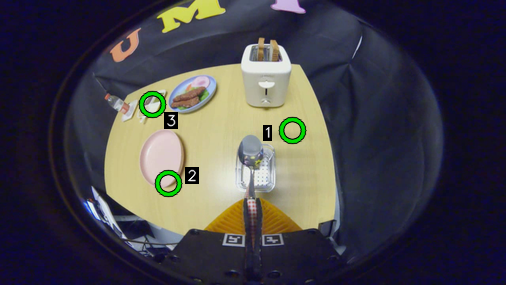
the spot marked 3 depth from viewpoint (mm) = 409
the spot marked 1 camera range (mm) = 366
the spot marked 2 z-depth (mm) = 295
